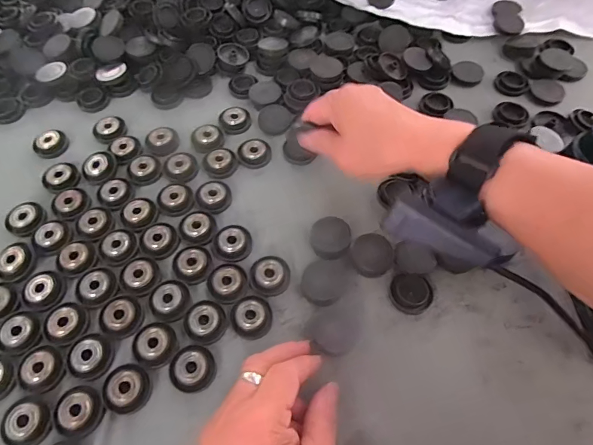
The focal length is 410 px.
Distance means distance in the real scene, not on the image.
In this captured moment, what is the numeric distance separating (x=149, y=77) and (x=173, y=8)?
0.315 feet

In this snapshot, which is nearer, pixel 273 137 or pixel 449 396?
pixel 449 396

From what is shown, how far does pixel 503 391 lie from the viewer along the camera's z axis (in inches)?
11.33

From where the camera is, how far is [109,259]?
1.082 feet

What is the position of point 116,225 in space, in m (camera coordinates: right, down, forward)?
(-0.157, 0.002, 0.351)

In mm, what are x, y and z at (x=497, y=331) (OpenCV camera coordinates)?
(149, 81, 310)

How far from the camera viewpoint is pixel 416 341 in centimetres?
30.3

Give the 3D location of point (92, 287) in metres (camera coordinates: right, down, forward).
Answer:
(-0.159, 0.051, 0.315)

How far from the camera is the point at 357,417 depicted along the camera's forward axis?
27.8 cm

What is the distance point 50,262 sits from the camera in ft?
1.084

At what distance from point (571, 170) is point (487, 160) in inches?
1.70

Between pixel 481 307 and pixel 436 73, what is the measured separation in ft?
0.831

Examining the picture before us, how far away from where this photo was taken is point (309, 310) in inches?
12.46

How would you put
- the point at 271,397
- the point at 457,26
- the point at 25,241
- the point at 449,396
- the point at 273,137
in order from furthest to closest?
the point at 457,26 > the point at 273,137 > the point at 25,241 > the point at 449,396 > the point at 271,397

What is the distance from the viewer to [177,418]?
0.902 ft

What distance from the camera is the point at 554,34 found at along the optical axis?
47.3 centimetres

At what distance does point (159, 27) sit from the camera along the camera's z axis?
457mm

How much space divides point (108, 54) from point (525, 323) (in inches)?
18.62

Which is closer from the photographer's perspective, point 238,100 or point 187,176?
point 187,176

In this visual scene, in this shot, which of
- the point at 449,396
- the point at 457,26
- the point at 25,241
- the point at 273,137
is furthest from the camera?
the point at 457,26

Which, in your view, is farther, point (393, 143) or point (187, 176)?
point (187, 176)

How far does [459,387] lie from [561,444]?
0.224ft

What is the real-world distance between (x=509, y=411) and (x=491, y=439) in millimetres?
23
